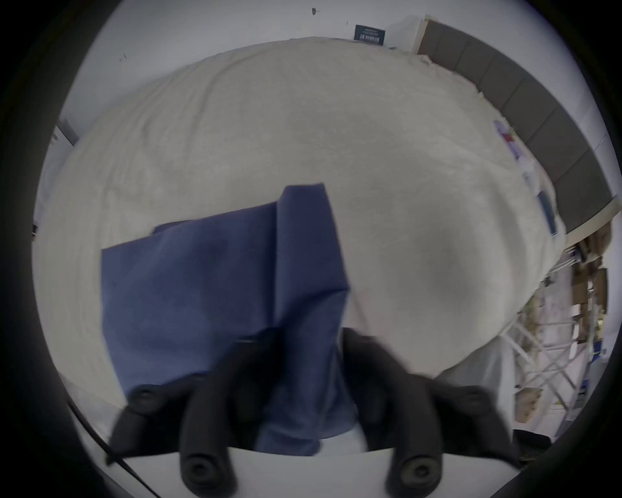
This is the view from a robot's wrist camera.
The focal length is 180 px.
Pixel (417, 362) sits 12.4 cm from the camera.
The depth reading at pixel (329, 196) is 16.2 cm.
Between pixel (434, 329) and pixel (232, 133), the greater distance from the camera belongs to pixel (232, 133).
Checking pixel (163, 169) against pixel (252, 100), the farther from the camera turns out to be pixel (252, 100).
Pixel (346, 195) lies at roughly 16.3 cm from the camera.
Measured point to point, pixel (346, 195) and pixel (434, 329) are 14.9 cm apart.
